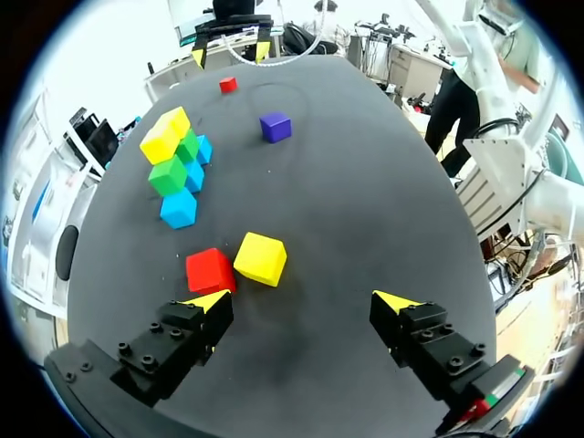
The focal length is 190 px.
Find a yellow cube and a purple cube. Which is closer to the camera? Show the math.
Yellow cube: pixel (260, 259), depth ≈ 13.8 cm
Purple cube: pixel (276, 123), depth ≈ 22.0 cm
Comparison: 13.8 < 22.0
Closer: yellow cube
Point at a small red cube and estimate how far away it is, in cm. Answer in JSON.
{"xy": [228, 86], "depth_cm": 34.4}
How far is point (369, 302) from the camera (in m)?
0.145
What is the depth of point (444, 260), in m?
0.155
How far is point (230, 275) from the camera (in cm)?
15.2
